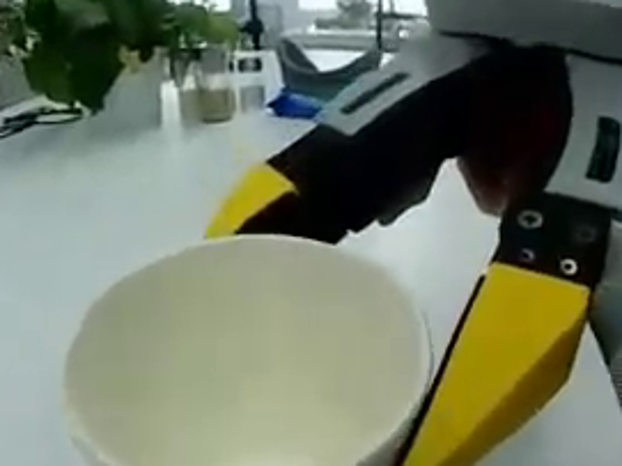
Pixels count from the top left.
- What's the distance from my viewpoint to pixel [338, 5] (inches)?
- approximately 159.6 inches
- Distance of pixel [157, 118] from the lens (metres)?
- approximately 0.780 metres
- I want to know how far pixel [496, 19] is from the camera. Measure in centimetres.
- approximately 13.7 centimetres
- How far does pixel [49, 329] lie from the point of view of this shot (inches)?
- approximately 10.8 inches
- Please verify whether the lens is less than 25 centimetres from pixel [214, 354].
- yes
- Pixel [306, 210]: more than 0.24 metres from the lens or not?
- no
